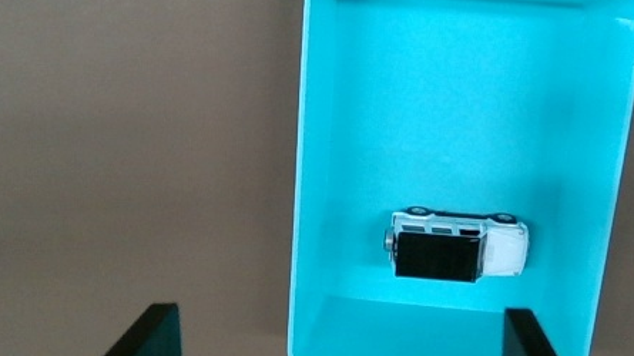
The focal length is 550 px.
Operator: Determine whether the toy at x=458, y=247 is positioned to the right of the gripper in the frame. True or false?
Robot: True.
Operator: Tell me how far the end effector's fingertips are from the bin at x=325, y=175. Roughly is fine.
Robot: 11 inches.
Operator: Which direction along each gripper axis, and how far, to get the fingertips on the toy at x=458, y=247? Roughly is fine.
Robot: 3 inches to the right, 3 inches down and 11 inches forward.
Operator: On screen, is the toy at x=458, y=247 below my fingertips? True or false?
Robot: False.
